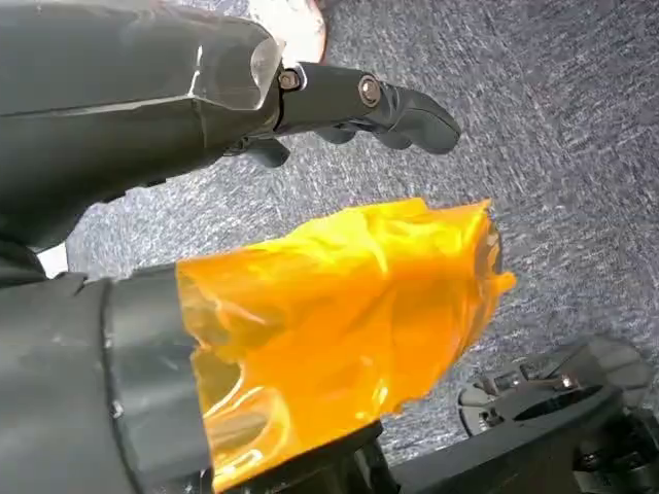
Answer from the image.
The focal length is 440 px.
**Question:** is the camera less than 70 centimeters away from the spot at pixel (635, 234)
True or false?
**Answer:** true

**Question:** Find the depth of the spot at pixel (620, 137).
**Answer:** ~50.1 centimeters

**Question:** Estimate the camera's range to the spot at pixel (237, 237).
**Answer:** ~85.2 centimeters

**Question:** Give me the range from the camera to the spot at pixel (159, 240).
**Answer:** ~99.1 centimeters

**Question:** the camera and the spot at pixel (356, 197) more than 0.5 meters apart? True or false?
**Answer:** true

